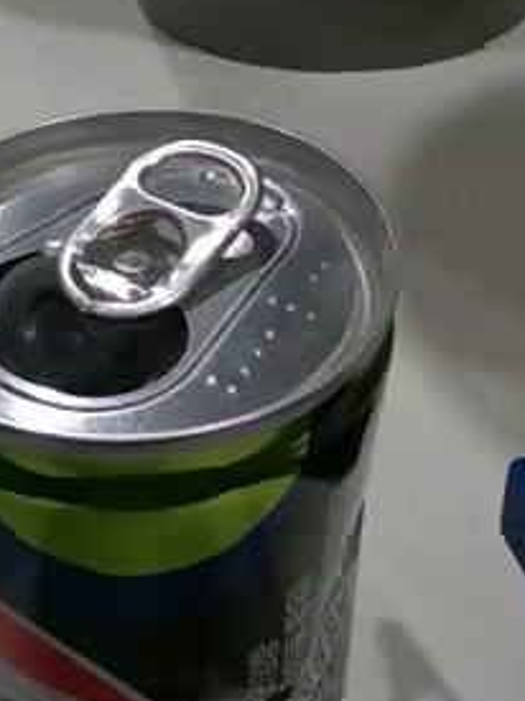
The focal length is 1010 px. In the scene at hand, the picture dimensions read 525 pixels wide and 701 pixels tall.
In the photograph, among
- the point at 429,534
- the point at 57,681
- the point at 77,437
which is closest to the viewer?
the point at 77,437

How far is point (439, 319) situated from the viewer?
24.8cm

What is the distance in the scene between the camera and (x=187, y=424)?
0.084 m

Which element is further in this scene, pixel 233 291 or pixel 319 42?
pixel 319 42

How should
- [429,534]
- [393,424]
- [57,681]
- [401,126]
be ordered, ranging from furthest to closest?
1. [401,126]
2. [393,424]
3. [429,534]
4. [57,681]

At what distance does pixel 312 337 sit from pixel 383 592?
0.369ft

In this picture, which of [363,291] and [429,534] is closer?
[363,291]

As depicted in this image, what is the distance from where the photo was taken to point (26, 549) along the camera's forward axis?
3.53 inches

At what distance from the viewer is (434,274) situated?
0.260 meters

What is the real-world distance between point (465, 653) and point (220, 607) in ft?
0.329

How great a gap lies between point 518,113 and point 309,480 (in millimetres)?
251

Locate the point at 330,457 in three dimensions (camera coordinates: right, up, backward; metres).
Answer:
(0.006, -0.009, -0.094)

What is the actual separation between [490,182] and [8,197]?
209mm

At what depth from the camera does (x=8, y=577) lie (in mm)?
94

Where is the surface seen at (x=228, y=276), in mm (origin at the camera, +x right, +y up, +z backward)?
(-3, 7, -97)

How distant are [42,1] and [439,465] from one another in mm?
264

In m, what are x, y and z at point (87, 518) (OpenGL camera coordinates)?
(-0.015, -0.014, -0.086)

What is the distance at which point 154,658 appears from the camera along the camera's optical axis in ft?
0.328

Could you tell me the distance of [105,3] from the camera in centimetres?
38.0

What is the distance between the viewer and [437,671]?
0.597 feet

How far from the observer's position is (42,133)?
0.364 ft

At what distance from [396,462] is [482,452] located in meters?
0.018

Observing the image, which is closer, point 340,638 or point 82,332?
point 82,332
